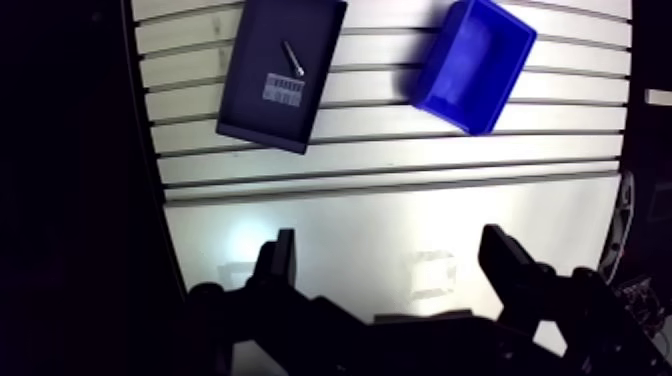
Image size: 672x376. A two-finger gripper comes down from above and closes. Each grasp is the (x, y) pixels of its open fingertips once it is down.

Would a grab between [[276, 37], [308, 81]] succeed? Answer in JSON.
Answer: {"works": true}

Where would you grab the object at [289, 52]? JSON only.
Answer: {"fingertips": [[280, 65], [304, 52]]}

